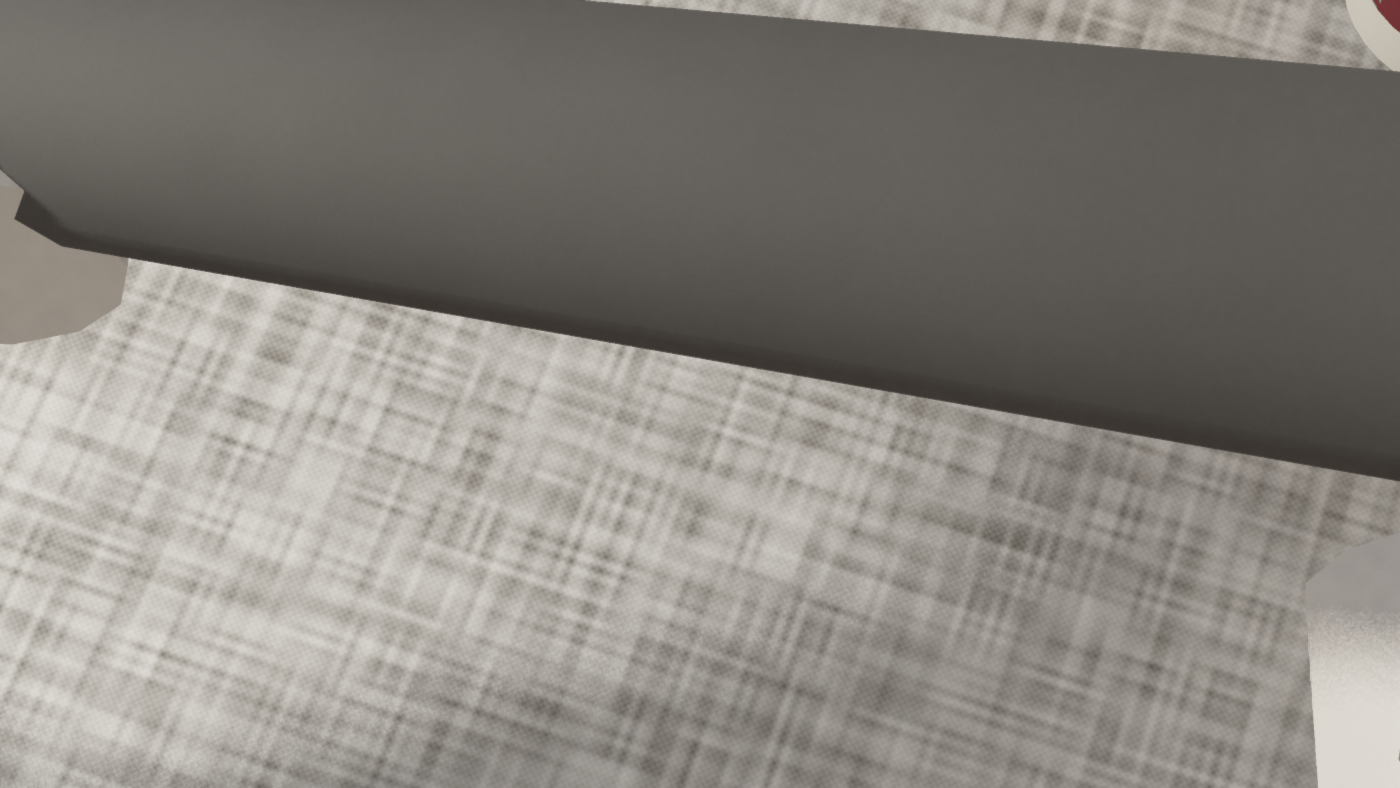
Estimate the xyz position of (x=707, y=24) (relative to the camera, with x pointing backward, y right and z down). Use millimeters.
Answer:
(-418, 1, -53)

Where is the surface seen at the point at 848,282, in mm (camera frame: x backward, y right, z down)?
(-389, 20, -15)

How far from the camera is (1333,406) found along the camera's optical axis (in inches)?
13.86

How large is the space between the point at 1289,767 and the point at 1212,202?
1.076 ft

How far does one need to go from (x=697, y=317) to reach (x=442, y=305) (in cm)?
5.7

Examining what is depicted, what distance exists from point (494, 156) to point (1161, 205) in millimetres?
108

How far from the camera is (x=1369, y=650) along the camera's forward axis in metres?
0.47

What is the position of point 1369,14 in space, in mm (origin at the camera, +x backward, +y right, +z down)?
(-732, 168, -95)

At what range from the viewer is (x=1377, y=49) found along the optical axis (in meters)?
0.74

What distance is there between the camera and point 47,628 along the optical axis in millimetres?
665

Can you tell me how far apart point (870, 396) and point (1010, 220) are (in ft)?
1.06

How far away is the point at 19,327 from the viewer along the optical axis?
539 millimetres

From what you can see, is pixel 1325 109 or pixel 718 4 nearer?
pixel 1325 109

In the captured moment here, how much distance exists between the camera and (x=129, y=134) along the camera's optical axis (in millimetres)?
469

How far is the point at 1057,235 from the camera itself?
14.46 inches

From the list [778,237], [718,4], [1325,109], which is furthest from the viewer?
[718,4]

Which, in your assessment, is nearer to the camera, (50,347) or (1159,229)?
(1159,229)

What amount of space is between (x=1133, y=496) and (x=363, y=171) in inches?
11.63

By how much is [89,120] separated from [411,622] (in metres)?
0.22

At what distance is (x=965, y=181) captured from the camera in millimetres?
376

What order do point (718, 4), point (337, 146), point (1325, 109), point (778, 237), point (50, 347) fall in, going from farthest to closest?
point (718, 4), point (50, 347), point (337, 146), point (778, 237), point (1325, 109)

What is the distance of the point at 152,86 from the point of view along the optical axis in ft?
1.53

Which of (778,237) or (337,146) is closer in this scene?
(778,237)
